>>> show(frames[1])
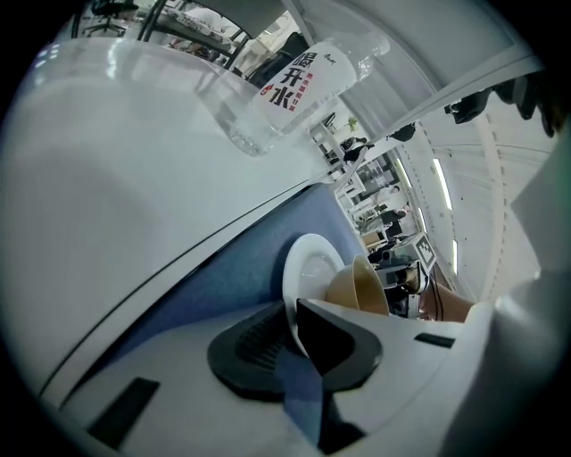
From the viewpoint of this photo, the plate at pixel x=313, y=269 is 0.152 metres away.
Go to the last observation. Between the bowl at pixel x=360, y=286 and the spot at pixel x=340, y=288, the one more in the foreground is the spot at pixel x=340, y=288.
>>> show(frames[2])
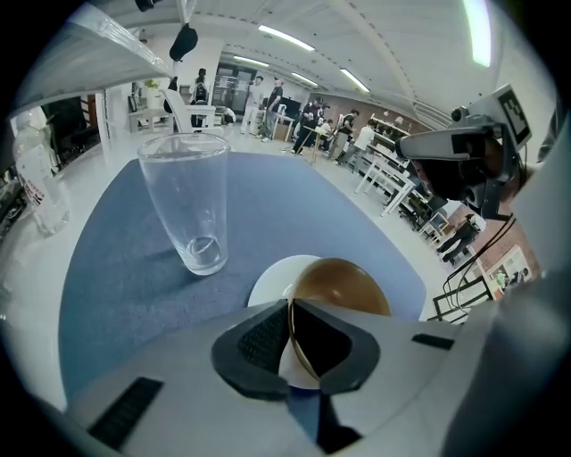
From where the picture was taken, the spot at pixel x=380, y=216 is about 2.294 metres away.
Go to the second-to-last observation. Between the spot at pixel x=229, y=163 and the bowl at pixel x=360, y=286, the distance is 0.229 metres.
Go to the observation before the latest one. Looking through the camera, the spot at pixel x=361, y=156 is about 0.704 metres away.
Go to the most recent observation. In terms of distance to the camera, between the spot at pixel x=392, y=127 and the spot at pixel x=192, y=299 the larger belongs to the spot at pixel x=392, y=127.
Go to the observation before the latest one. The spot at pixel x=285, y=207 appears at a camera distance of 0.181 metres.
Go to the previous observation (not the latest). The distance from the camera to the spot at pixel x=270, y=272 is 0.117 metres.
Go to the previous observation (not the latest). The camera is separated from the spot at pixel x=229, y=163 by 0.135 metres.
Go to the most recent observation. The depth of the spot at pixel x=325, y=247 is 0.223 metres.
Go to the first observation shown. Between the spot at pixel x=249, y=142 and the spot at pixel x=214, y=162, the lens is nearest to the spot at pixel x=214, y=162.
